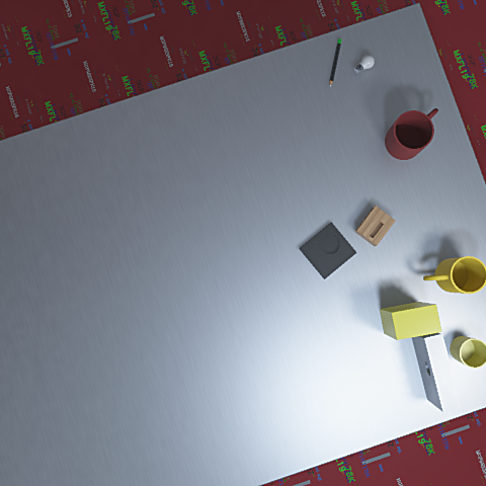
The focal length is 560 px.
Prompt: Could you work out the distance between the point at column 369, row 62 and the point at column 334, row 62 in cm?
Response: 6.9 centimeters

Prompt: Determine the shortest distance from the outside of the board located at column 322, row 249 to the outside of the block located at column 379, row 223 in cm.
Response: 2.4 centimeters

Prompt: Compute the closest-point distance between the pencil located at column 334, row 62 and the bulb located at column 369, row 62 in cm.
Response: 3.7 centimeters

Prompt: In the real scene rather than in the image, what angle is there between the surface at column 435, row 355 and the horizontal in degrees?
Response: 1°

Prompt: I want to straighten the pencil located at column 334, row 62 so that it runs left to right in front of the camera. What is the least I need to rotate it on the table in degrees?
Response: 78°

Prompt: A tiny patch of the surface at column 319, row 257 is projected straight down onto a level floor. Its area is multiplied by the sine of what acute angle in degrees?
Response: 89°

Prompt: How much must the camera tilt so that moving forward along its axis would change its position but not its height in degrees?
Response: 85°

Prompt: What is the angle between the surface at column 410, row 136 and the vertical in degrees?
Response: 90°

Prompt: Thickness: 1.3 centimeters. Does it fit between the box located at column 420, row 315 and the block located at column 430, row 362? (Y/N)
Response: N

